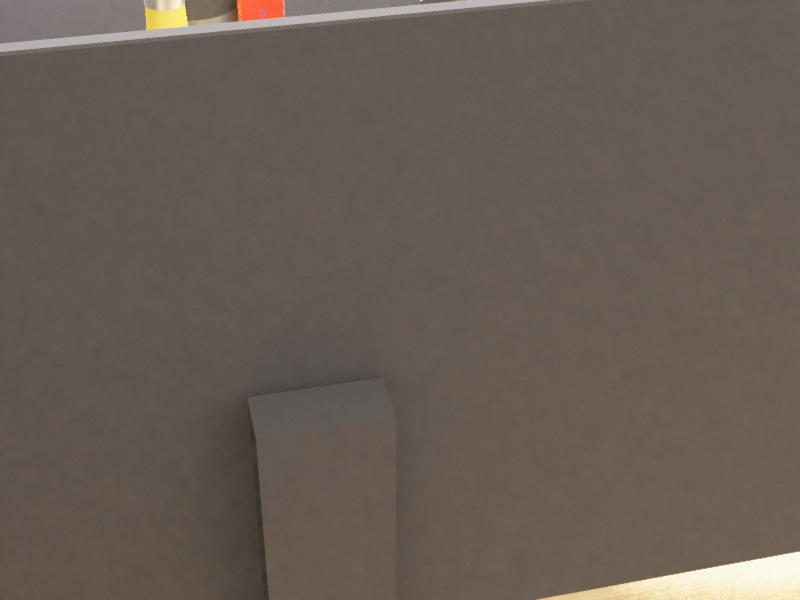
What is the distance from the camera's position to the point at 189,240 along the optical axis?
1.548 ft

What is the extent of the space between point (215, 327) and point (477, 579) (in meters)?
0.204

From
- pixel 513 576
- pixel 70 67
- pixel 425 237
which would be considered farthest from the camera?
pixel 513 576

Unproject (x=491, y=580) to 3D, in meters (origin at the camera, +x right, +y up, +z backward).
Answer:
(0.044, -0.133, -0.625)

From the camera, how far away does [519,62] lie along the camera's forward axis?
1.507 ft

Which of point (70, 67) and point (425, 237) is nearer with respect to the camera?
point (70, 67)

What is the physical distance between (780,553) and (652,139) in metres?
0.273

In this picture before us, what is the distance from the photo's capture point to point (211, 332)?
49.9cm

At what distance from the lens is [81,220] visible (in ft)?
1.499

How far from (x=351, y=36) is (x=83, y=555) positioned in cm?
25.5

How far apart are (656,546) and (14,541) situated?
30.0 centimetres

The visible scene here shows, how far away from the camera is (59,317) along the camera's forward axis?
1.571 ft

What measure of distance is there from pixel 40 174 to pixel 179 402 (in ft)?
0.379

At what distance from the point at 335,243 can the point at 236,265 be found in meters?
0.037

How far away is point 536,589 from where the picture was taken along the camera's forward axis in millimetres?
636

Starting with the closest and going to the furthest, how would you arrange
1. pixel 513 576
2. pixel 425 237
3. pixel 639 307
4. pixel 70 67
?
pixel 70 67 → pixel 425 237 → pixel 639 307 → pixel 513 576

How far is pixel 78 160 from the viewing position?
0.443 m

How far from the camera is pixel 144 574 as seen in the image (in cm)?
56.8

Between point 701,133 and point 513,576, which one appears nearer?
point 701,133

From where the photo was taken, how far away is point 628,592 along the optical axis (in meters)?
0.801

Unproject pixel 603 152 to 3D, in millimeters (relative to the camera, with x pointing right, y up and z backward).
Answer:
(76, 55, -491)

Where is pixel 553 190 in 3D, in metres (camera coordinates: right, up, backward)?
(0.058, 0.041, -0.496)
